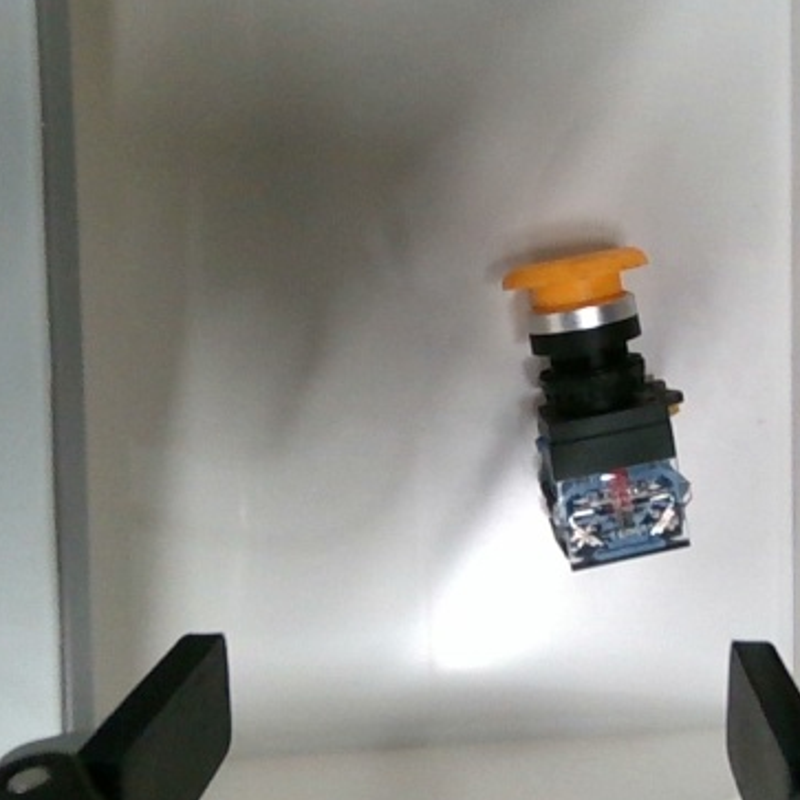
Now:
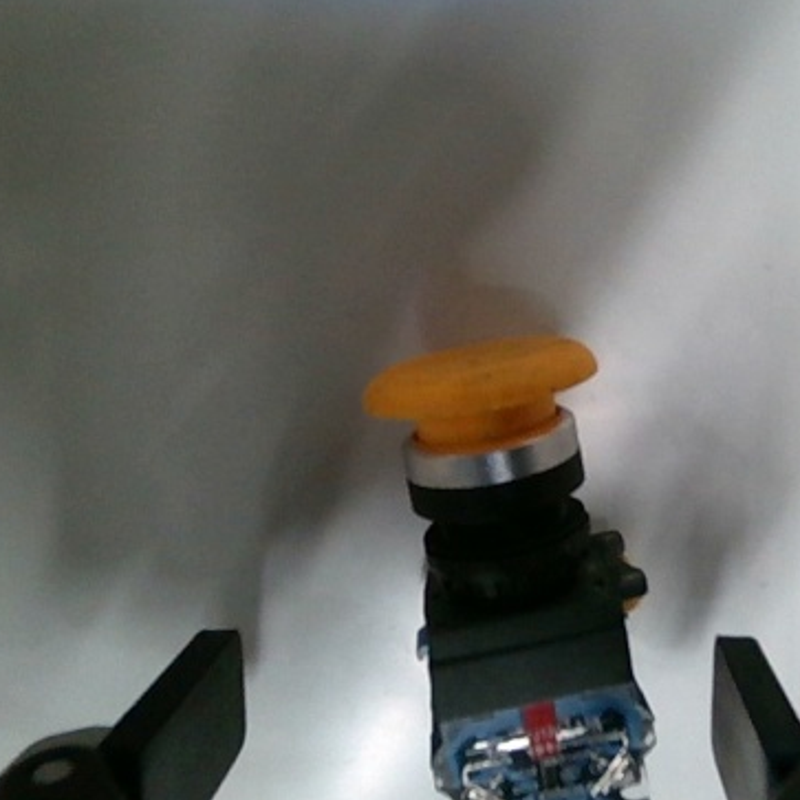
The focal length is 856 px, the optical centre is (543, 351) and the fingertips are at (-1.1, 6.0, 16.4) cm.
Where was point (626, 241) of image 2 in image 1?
[661, 189]
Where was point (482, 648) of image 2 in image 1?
[581, 434]
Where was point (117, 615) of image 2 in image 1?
[324, 411]
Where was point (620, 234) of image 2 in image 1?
[657, 185]
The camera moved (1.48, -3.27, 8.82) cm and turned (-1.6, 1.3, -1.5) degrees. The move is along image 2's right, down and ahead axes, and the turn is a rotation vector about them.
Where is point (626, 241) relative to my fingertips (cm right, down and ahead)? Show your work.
Match in image 1: (661, 189)
Lens distortion: small
Without the rotation = (661, 189) rotated by (1.6, -1.3, 1.5) degrees = (646, 168)
Disparity in y = 168 − 241 = -73 px
Pixels from centre = 168 − 351 = -183 px
Depth = (focal length × move down − pixels from centre × move ahead) / disparity = (856 × (-3.27) − (-183) × 8.82) / (-73) = (-2799.12 − (-1614.06)) / (-73) = -1185.06 / (-73) = 16.2 cm
Right of the camera = (x − centre x) × depth / focal length = (626 − 543) × 16.2 / 856 = 1.6 cm
Down from the camera = (y − centre y) × depth / focal length = (241 − 351) × 16.2 / 856 = -2.1 cm
Offset = (right, down, depth) − fingertips = (1.6, -2.1, 16.2) − (-1.1, 6.0, 16.4) = (2.7, -8.1, -0.2) cm
Would closing now pinch that exact spot? no
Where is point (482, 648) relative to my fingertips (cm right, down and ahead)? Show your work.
Match in image 1: (581, 434)
Lens distortion: small
Without the rotation = (581, 434) rotated by (1.6, -1.3, 1.5) degrees = (560, 411)
Disparity in y = 411 − 648 = -237 px
Pixels from centre = 411 − 351 = 60 px
Depth = (focal length × move down − pixels from centre × move ahead) / disparity = (856 × (-3.27) − 60 × 8.82) / (-237) = (-2799.12 − 529.2) / (-237) = -3328.32 / (-237) = 14.0 cm
Right of the camera = (x − centre x) × depth / focal length = (482 − 543) × 14.0 / 856 = -1.0 cm
Down from the camera = (y − centre y) × depth / focal length = (648 − 351) × 14.0 / 856 = 4.9 cm
Offset = (right, down, depth) − fingertips = (-1.0, 4.9, 14.0) − (-1.1, 6.0, 16.4) = (0.1, -1.1, -2.4) cm
Would closing now pinch that exact spot? maybe
